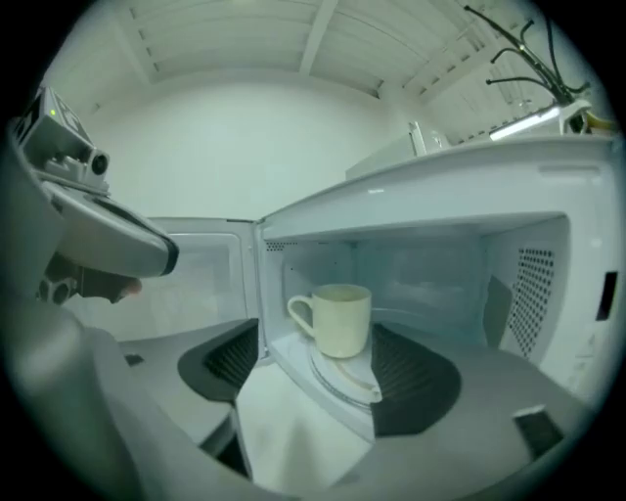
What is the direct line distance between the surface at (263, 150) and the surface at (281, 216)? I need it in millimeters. 970 millimeters
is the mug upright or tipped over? it's upright
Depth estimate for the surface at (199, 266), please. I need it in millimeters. 171 millimeters
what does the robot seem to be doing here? putting a mug in a microwave or taking it out
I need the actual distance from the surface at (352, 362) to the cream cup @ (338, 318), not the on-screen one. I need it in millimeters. 73 millimeters
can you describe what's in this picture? a gripper's two dark-padded fingers are around a pale mug at an open white microwave, with a white wall and ceiling behind.
